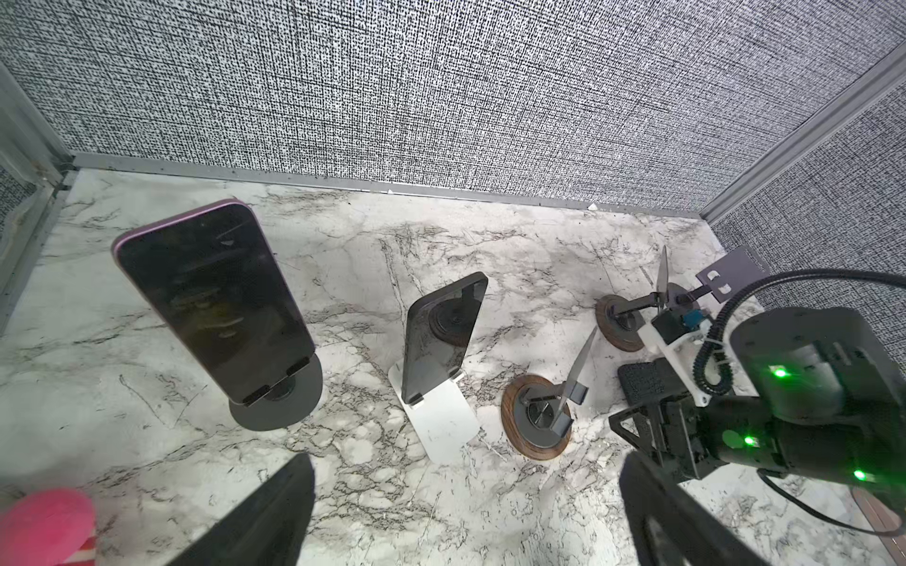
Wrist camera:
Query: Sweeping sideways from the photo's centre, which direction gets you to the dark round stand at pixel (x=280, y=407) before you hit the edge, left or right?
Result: left
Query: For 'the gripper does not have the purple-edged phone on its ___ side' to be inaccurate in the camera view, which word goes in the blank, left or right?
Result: left
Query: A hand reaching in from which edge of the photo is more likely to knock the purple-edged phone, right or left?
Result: left
